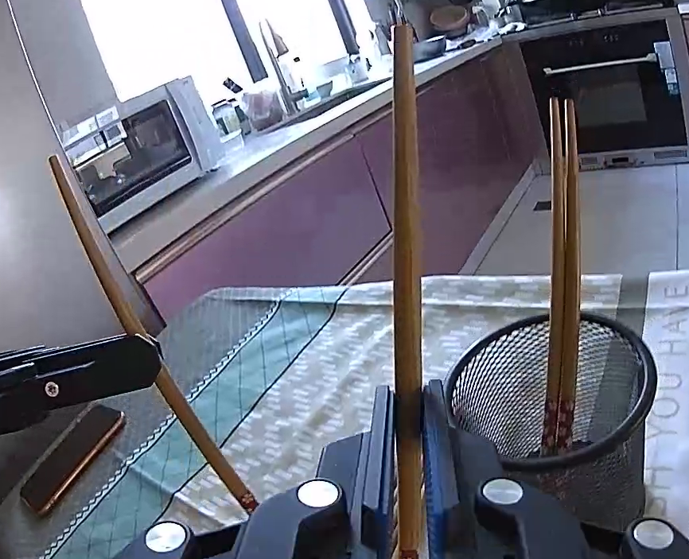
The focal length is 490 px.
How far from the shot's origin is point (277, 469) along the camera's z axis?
1.081 feet

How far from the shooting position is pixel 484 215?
6.348 feet

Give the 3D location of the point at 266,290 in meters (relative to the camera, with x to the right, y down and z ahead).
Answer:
(-0.097, 0.014, 0.602)

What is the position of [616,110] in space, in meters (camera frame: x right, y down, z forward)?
(1.280, -0.824, 1.980)

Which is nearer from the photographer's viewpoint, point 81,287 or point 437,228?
point 81,287

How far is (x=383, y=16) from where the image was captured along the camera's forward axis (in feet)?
7.393

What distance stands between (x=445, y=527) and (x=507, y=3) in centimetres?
275.0

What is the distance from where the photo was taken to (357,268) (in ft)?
4.205

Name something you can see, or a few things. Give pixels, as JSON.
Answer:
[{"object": "black mesh cup", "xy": [600, 359]}]

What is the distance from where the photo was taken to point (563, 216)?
197mm

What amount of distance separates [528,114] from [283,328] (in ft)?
7.099

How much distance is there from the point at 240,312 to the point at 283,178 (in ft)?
1.900

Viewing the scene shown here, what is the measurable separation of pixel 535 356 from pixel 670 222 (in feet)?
5.988

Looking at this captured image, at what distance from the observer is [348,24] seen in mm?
2286

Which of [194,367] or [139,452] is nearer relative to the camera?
[139,452]

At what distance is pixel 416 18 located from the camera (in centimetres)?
241.3

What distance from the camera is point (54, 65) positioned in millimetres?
1129

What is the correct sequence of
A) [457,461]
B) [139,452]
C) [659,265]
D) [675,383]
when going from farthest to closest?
[659,265] → [139,452] → [675,383] → [457,461]
